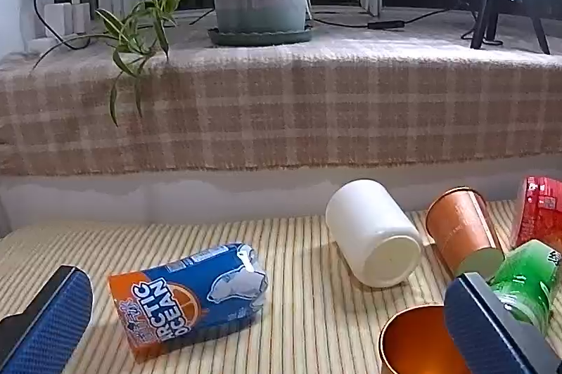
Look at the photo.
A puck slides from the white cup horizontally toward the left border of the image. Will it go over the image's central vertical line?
yes
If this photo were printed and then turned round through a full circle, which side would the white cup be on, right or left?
right
